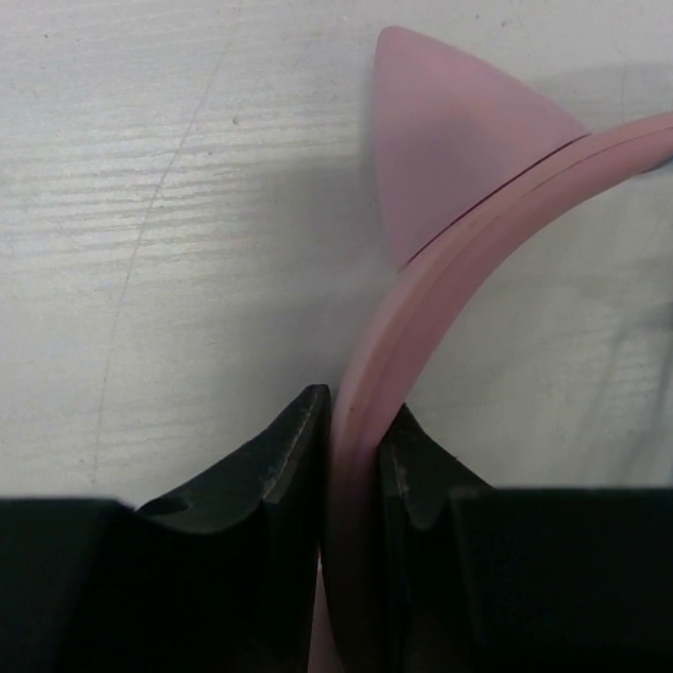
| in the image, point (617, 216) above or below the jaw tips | above |
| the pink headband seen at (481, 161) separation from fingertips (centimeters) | 7 |
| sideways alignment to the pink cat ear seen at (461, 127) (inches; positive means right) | 1 |
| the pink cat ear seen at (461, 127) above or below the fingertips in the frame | above |
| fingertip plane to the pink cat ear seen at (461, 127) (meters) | 0.03 |
